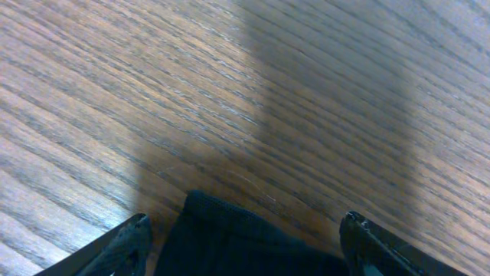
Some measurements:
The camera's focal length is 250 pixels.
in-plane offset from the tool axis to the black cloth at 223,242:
left: 0.008 meters, down: 0.010 meters
